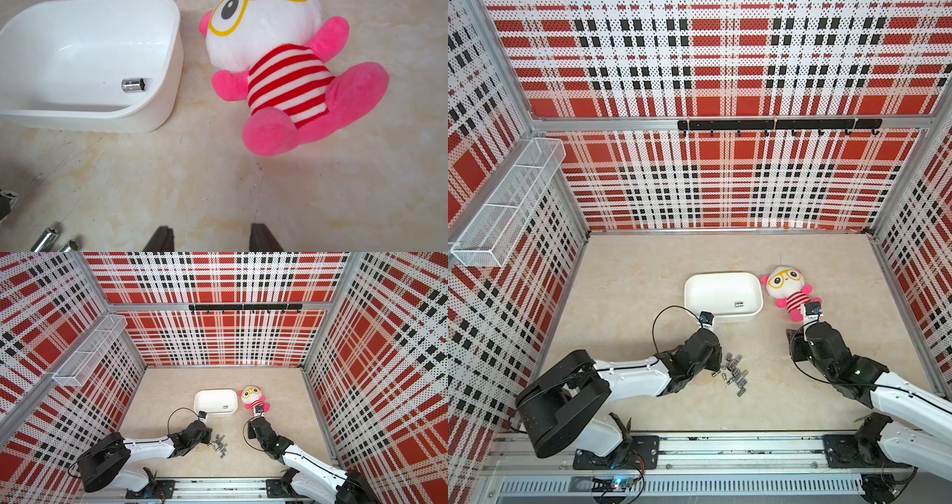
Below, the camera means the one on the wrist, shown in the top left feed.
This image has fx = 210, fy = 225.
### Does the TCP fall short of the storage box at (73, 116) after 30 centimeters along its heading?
nope

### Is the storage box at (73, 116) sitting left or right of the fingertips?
left

